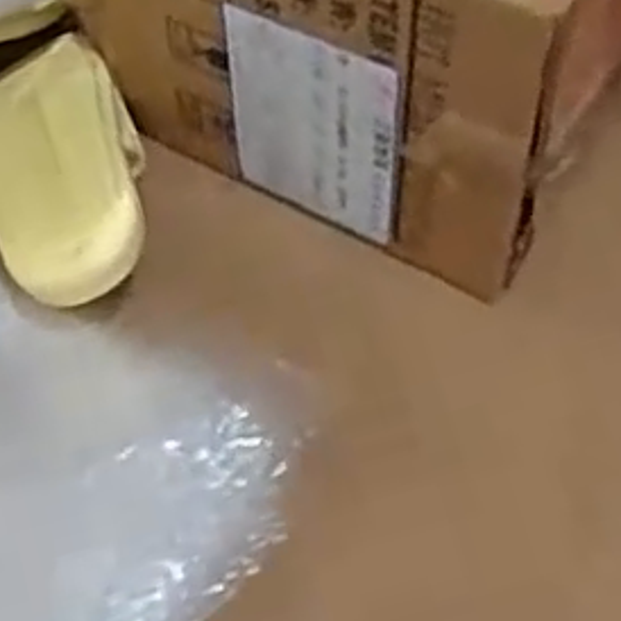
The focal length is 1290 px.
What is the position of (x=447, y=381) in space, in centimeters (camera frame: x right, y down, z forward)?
(8.0, 4.2, 78.1)

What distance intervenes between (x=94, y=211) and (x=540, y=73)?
0.245 m

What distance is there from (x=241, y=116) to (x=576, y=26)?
22.5cm

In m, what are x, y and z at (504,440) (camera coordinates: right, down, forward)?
(0.112, 0.076, 0.778)

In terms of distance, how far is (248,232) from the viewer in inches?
31.04

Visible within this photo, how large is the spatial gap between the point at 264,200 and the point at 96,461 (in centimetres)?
20.3

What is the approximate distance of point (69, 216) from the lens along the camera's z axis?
0.699 meters

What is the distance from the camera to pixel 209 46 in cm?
71.6

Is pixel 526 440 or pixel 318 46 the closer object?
pixel 318 46

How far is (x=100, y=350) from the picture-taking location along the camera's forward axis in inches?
29.16

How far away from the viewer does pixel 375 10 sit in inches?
24.84

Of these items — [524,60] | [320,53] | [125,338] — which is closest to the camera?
[524,60]

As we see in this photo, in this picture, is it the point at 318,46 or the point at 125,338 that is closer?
the point at 318,46

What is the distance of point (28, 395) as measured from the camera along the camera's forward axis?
721 mm

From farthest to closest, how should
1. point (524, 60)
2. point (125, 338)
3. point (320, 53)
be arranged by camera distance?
point (125, 338)
point (320, 53)
point (524, 60)

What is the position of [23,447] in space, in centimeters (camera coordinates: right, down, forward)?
(-15.6, 7.5, 70.1)

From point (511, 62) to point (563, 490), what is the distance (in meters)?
0.275

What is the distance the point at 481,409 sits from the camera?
2.556 feet

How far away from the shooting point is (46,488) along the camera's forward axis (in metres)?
0.691

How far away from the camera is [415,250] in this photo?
767mm

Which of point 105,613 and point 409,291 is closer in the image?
point 105,613

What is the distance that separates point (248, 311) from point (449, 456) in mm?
148

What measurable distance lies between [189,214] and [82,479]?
187 millimetres
